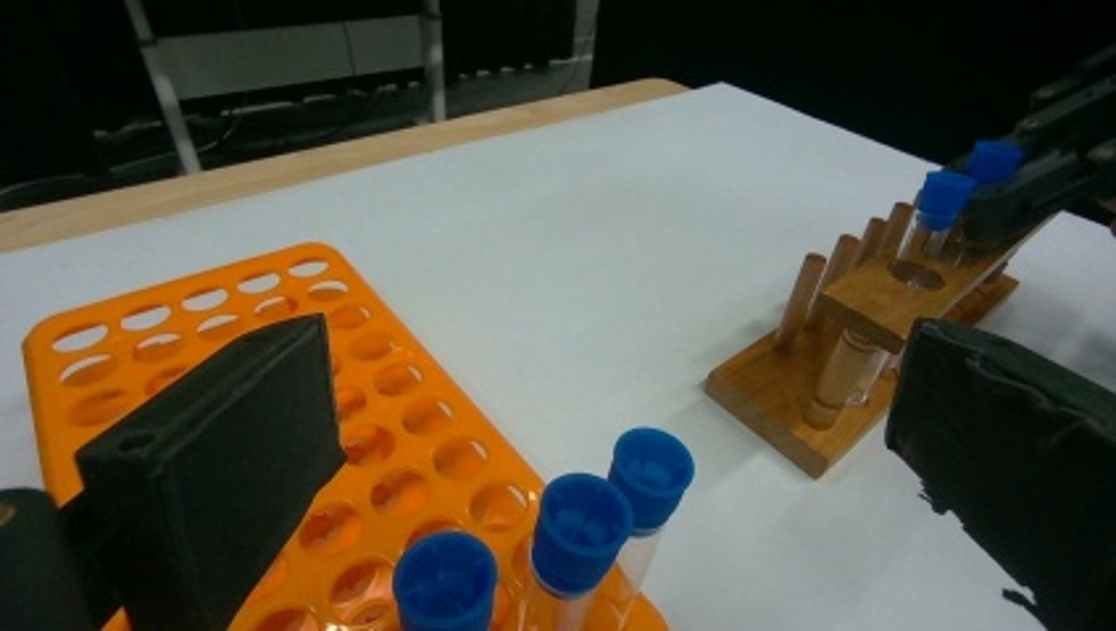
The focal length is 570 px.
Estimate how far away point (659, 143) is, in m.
0.54
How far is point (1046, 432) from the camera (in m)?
0.06
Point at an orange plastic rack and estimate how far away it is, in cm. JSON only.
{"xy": [435, 477], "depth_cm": 18.6}
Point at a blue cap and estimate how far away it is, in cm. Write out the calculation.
Location: (443, 582)
Endpoints: (393, 581), (496, 581)
Size in pixels = 496 - 393 = 103 px
Actual size ~ 1.6 cm
Depth = focal length * actual size / size in pixels = 570 * 1.6 / 103 = 8.9 cm
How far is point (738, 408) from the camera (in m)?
0.28
